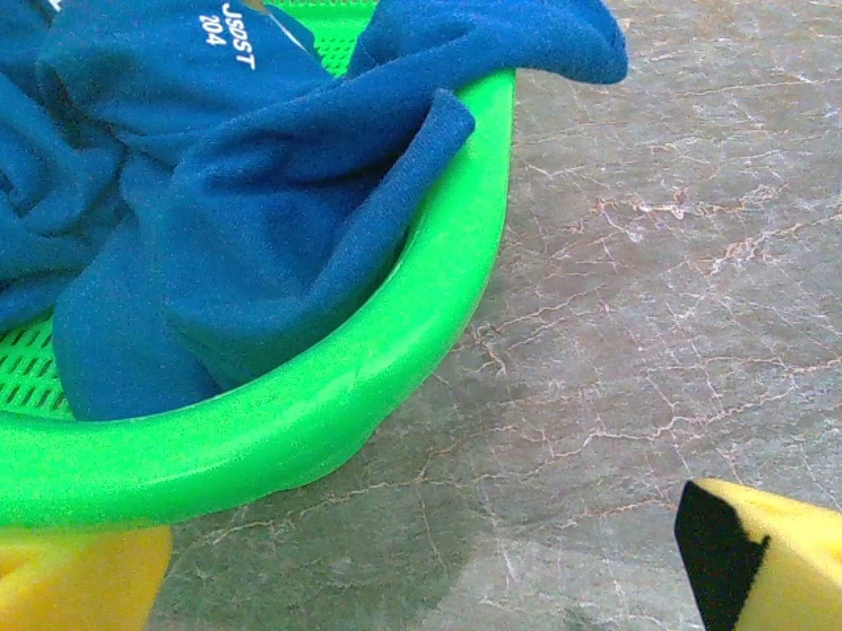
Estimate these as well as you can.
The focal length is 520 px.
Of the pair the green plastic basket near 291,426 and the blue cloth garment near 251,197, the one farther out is the blue cloth garment.
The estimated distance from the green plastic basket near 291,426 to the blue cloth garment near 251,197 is 6 centimeters.
